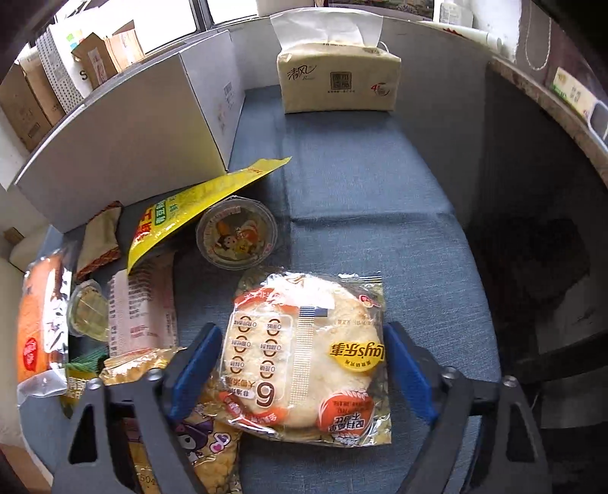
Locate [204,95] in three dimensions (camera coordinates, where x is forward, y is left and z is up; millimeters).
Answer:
(135, 73, 129)

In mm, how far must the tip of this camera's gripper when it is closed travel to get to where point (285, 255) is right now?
46

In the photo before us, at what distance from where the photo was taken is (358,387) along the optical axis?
0.09 m

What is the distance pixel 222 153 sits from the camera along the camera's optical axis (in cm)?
18.0

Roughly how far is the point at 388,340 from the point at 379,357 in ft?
0.03

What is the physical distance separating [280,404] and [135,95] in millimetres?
208

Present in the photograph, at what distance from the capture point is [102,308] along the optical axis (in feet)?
0.39

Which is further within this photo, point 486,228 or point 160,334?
point 486,228

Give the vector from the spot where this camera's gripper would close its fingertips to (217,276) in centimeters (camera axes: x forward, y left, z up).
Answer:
(1.7, 5.4, 2.8)

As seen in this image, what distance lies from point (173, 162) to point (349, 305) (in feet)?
0.59

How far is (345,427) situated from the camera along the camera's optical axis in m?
0.08

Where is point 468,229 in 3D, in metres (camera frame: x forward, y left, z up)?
(0.682, -0.615, 0.123)

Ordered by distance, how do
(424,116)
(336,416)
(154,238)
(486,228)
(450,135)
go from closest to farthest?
1. (336,416)
2. (154,238)
3. (424,116)
4. (450,135)
5. (486,228)

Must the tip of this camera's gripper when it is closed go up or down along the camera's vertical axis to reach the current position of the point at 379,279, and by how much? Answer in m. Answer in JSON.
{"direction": "up", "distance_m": 0.027}

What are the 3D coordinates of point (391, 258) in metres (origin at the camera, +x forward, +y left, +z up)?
(0.140, -0.058, 0.003)

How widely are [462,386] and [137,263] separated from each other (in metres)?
0.17

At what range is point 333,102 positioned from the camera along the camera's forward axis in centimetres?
22.0

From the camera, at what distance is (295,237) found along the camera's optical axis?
0.15 meters

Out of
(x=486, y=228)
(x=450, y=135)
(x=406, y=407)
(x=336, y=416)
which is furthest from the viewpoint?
(x=486, y=228)

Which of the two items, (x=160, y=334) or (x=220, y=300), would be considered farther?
(x=220, y=300)

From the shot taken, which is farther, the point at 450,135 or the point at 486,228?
the point at 486,228

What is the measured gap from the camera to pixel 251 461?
92 millimetres

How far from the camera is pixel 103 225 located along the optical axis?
0.551 feet

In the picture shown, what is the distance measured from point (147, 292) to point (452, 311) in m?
0.19

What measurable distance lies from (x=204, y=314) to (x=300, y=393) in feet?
0.27

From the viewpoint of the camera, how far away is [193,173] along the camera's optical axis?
0.18m

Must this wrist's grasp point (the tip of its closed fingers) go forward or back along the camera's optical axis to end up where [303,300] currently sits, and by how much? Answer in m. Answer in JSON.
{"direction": "back", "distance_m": 0.021}
